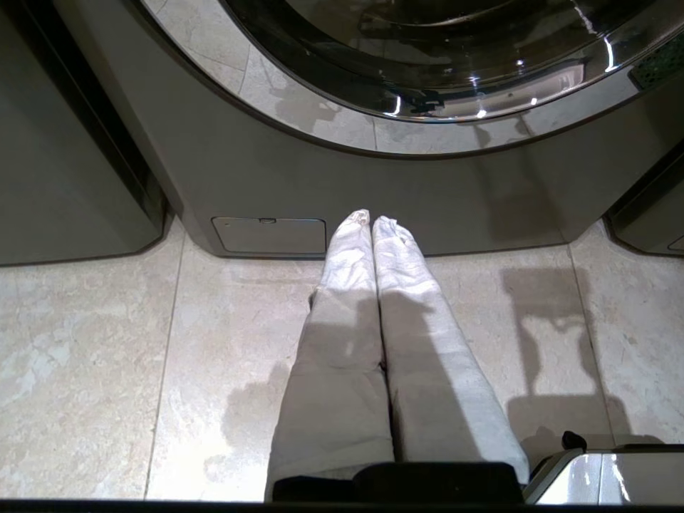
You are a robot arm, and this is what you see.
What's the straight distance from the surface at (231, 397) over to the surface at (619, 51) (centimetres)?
approximately 62 cm
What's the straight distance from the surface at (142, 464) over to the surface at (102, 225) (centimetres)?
approximately 34 cm
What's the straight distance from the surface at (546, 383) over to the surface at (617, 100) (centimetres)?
approximately 42 cm
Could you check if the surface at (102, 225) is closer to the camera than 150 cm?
yes
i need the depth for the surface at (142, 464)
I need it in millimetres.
approximately 629 mm
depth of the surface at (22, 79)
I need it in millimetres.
approximately 424 mm
